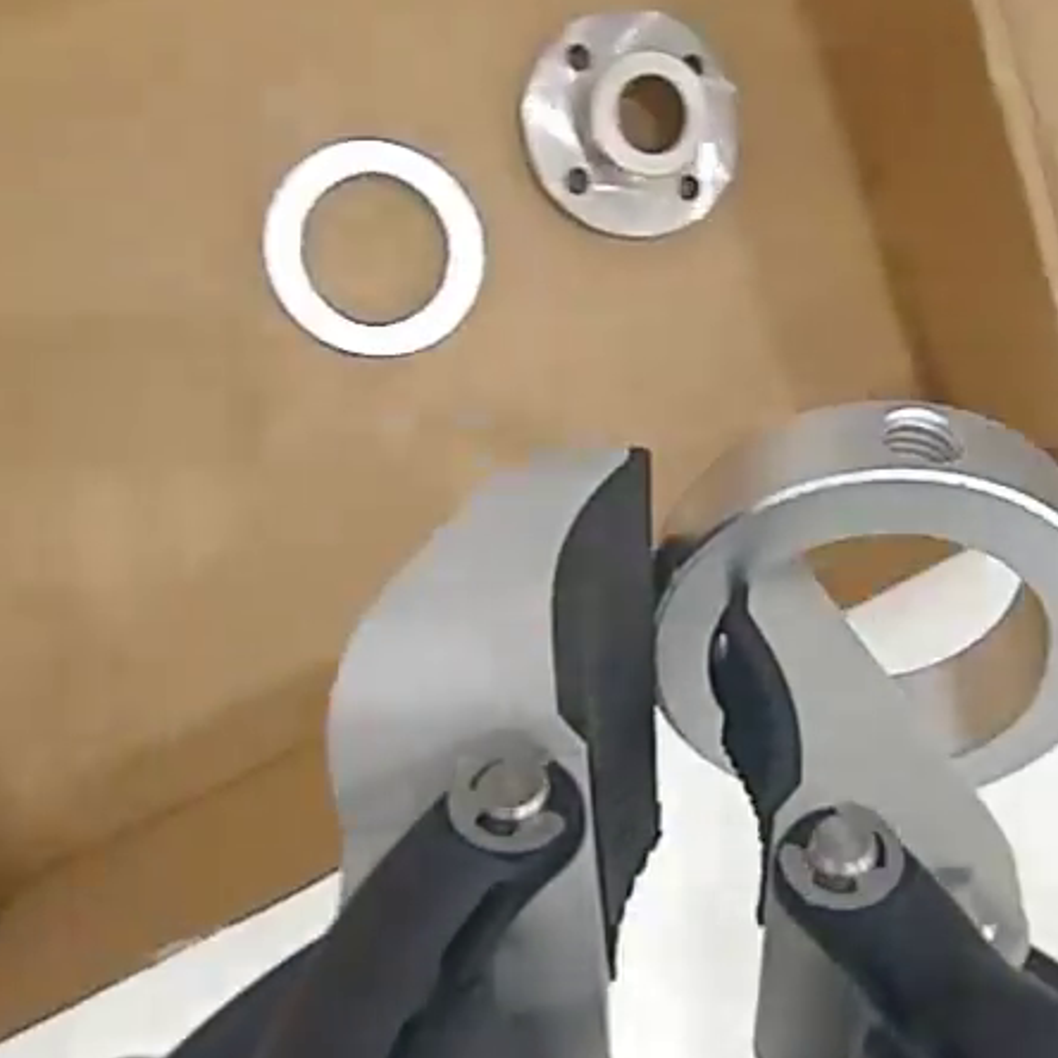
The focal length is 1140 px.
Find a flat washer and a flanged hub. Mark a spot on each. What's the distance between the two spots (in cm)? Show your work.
Flat washer: at (291, 241), depth ≈ 26.5 cm
Flanged hub: at (563, 120), depth ≈ 28.3 cm
Offset across the image ≈ 7.1 cm
Depth offset = 28.3 - 26.5 = 1.8 cm
Total distance = sqrt(offset across the image^2 + depth offset^2) = sqrt(7.1^2 + 1.8^2) = 7.3 cm
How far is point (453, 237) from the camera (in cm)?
27.5
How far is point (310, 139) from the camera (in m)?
0.27
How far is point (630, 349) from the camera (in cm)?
30.6
